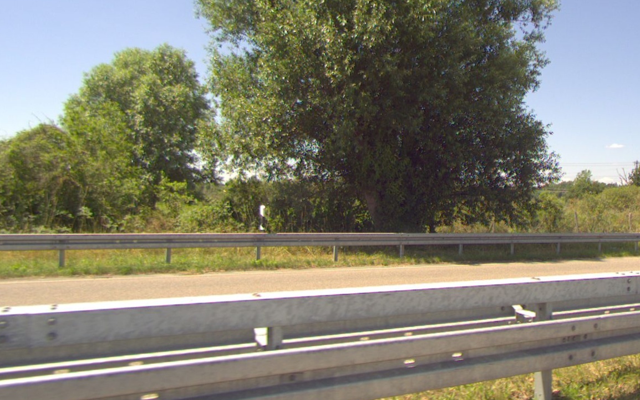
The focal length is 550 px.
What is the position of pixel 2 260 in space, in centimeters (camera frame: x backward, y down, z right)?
(-1209, 118, -630)

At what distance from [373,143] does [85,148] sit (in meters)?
9.01

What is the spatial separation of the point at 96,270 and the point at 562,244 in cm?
1453

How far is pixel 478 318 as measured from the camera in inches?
153

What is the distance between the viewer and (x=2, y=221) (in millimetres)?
15104

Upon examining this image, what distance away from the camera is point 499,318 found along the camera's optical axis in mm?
3964

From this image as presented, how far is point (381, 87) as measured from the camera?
57.6 ft

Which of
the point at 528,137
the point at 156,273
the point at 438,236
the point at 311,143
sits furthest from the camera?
the point at 311,143

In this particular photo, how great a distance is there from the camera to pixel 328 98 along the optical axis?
50.8 feet

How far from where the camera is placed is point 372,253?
14257mm

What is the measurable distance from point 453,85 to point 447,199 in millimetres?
4103

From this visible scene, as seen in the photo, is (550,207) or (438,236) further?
(550,207)

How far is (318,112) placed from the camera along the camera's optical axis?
1872 centimetres

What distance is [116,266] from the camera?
11786mm

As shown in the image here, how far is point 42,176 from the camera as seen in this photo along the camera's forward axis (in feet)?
56.3

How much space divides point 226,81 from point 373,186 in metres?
6.03

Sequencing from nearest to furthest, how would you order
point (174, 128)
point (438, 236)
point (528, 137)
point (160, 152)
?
point (438, 236) < point (528, 137) < point (160, 152) < point (174, 128)

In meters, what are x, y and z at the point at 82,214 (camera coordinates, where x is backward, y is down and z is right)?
(-15.88, 0.38, -6.29)

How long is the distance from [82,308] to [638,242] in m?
20.0

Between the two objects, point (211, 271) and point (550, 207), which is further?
point (550, 207)

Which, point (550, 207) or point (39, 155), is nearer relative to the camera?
point (39, 155)

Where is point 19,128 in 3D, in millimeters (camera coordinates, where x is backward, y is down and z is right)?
(-17108, -1941, -8449)

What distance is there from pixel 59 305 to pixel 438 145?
12.3 m
